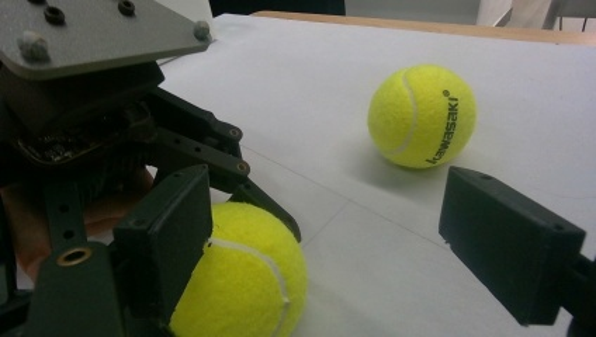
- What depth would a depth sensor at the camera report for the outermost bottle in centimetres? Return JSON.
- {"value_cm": null}
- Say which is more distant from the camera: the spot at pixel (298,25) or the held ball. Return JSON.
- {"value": "spot at pixel (298,25)"}
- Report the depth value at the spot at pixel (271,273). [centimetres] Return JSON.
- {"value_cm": 11.4}
